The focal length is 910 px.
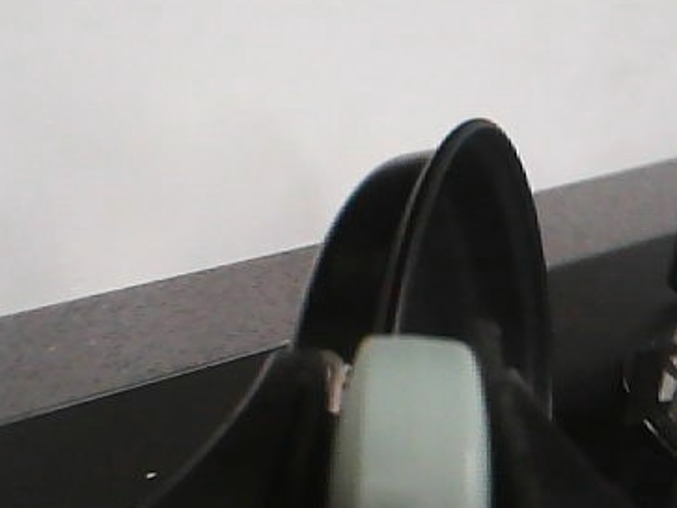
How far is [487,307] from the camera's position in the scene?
0.284 meters

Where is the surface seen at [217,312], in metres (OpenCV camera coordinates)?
(-0.078, 0.038, 0.602)

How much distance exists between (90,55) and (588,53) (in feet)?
1.237

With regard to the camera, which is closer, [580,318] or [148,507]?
[148,507]

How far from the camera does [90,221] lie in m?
0.579

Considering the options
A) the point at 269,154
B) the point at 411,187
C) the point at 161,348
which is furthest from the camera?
the point at 269,154

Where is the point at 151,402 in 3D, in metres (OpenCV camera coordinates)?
(-0.103, 0.082, 0.524)

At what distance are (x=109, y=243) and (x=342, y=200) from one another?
164 mm

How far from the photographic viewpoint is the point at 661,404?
505mm

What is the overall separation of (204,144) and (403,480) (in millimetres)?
514

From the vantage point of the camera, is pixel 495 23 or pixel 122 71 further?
pixel 495 23

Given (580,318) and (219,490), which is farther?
(580,318)

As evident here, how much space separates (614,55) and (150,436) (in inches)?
17.99

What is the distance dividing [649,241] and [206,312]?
13.31 inches

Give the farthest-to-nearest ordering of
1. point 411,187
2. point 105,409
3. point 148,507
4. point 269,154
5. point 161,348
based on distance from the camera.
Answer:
point 269,154, point 161,348, point 105,409, point 411,187, point 148,507

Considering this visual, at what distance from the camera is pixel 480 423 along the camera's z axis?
0.313ft

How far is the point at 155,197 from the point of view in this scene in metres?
0.590

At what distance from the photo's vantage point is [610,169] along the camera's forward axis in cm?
77.2

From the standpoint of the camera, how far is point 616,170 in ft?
2.552

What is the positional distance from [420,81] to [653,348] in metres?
0.240

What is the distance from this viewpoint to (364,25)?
59.4 cm

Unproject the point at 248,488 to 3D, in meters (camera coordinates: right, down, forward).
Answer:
(-0.008, 0.021, 0.086)

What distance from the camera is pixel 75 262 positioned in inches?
23.24
